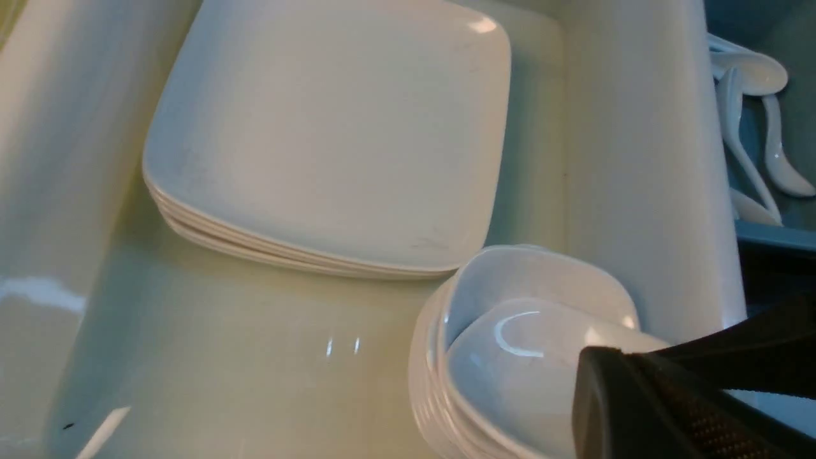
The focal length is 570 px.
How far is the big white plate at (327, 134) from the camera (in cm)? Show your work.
Real size ≈ 23.8 cm
Edge pixels: (163, 94), (502, 148)
Apparent size = √((502 − 163)² + (148 − 94)²) = 343 px
Depth = focal length × real size ÷ apparent size = 570 × 23.8 ÷ 343 = 39.6 cm
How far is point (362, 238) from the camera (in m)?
0.385
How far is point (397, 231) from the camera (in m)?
0.395
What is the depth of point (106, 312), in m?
0.371
